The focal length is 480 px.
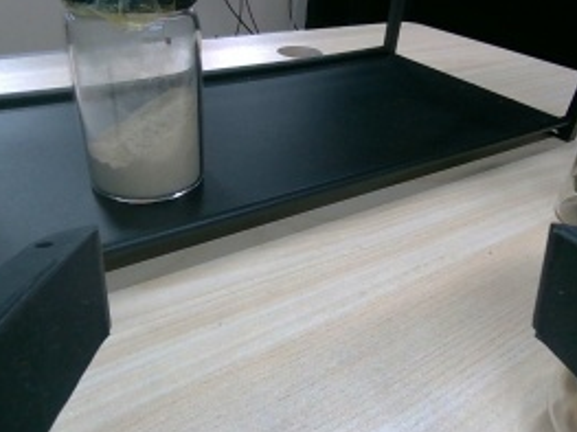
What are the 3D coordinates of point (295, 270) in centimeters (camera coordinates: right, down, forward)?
(0.3, 2.6, 22.6)

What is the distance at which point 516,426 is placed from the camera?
0.17 m

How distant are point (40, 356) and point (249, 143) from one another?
0.26m

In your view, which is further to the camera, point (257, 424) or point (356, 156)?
point (356, 156)

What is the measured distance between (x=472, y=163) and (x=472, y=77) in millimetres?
229

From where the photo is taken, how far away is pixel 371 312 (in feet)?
0.68

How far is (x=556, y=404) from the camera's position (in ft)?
0.53

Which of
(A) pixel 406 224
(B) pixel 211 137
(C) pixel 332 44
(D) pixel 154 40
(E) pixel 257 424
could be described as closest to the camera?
(E) pixel 257 424

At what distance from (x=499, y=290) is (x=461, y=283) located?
0.02 m

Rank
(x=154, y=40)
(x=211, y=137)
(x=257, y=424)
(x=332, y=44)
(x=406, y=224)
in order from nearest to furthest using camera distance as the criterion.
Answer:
(x=257, y=424) → (x=154, y=40) → (x=406, y=224) → (x=211, y=137) → (x=332, y=44)

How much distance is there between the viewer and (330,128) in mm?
356

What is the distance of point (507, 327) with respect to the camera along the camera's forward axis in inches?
8.07

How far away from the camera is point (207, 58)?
52.8 cm

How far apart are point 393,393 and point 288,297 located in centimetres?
6.1

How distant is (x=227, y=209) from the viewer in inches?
9.49

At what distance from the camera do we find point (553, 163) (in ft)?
1.15

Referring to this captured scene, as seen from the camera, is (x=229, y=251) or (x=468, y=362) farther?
(x=229, y=251)

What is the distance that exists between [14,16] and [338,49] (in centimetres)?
151.2

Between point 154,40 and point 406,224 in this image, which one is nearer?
point 154,40

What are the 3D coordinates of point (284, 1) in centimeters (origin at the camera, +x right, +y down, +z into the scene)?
(-2.0, -96.1, 211.0)

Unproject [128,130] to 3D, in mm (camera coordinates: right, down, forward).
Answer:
(-78, -41, 229)

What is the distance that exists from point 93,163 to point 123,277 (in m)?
0.07

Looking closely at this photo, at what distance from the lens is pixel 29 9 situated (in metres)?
1.64
